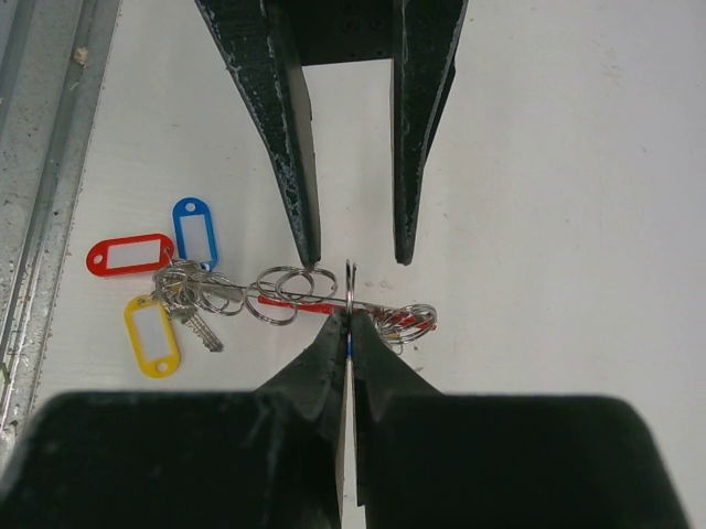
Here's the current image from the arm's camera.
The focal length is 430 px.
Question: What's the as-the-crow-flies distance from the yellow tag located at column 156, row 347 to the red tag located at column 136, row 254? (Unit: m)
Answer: approximately 0.056 meters

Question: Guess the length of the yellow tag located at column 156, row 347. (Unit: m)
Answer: approximately 0.049 meters

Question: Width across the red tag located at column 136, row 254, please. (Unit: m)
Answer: approximately 0.021 meters

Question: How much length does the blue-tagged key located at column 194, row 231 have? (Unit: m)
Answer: approximately 0.042 meters

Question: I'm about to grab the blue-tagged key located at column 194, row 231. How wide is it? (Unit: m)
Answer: approximately 0.023 meters

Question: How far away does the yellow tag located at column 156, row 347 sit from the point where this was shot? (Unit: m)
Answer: approximately 0.248 meters

